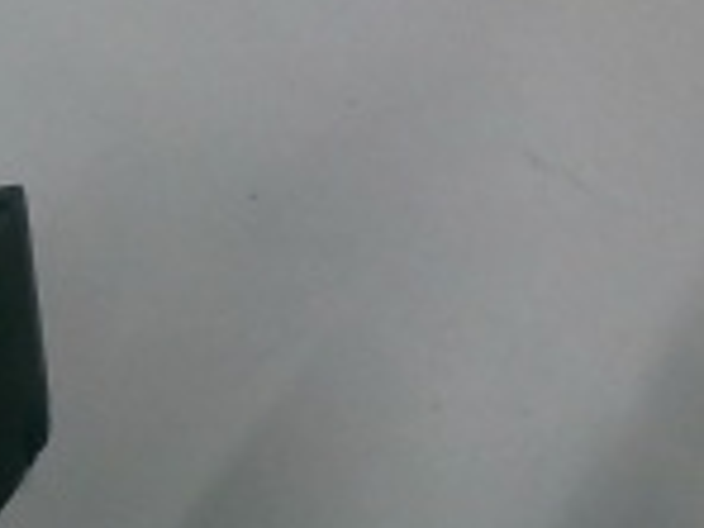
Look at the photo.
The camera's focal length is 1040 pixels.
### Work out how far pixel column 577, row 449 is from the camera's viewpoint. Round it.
about 13cm

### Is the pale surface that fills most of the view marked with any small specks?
Yes, a few small specks.

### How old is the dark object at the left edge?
I can't tell its age from the photo.

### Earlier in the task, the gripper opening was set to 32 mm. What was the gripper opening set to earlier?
The gripper opening was set to 32 mm.

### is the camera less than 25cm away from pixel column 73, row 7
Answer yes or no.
yes

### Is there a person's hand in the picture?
No, there isn't.

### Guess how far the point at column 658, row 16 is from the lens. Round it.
about 17cm

